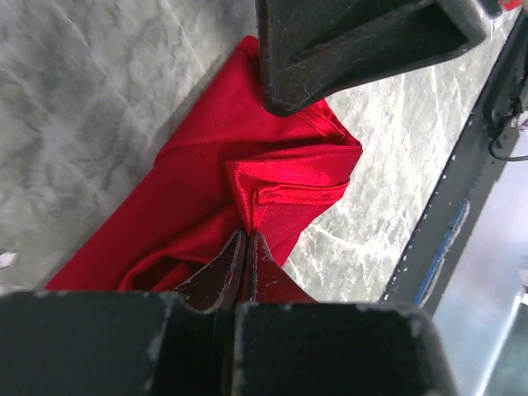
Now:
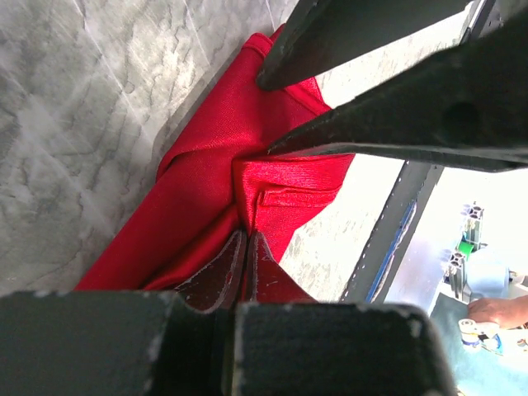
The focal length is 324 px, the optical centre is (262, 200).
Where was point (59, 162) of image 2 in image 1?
[76, 167]
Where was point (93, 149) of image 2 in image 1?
[104, 156]
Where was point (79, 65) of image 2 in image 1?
[88, 87]
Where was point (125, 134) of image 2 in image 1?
[132, 142]
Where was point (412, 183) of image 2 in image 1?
[463, 181]
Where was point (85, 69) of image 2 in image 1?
[93, 90]
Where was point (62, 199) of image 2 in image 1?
[80, 198]
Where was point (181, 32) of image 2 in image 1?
[178, 50]
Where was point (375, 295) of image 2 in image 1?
[424, 301]
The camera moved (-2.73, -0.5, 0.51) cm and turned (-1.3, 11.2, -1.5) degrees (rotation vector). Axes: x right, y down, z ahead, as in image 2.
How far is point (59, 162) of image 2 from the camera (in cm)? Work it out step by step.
In image 1: (76, 167)
Lens distortion: small
Without the rotation = (76, 167) rotated by (1.3, -11.2, 1.5) degrees = (-20, 147)
Shift in x = -20 - 59 = -79 px
Pixels from centre = -20 - 262 = -282 px
Depth = (focal length * move right - pixels from centre * move ahead) / shift = (324 * (-2.73) - (-282) * 0.51) / (-79) = (-884.52 - (-143.82)) / (-79) = -740.7 / (-79) = 9.4 cm
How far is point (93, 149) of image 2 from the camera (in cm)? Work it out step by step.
In image 1: (104, 156)
Lens distortion: small
Without the rotation = (104, 156) rotated by (1.3, -11.2, 1.5) degrees = (17, 137)
Shift in x = 17 - 93 = -76 px
Pixels from centre = 17 - 262 = -245 px
Depth = (focal length * move right - pixels from centre * move ahead) / shift = (324 * (-2.73) - (-245) * 0.51) / (-76) = (-884.52 - (-124.95)) / (-76) = -759.57 / (-76) = 10.0 cm
